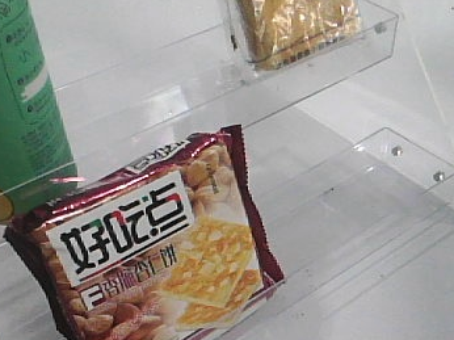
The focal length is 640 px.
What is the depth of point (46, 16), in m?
0.76
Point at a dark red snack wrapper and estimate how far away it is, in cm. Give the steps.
Location: (148, 260)
Opposite edges: (51, 308), (255, 208)
Apparent size = sqrt((255 - 51)^2 + (308 - 208)^2) = 227 px
Actual size ≈ 13.4 cm
Distance = focal length * actual size / apparent size = 640 * 13.4 / 227 = 37.8 cm
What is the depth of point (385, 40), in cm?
47.6
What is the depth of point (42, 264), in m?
0.33
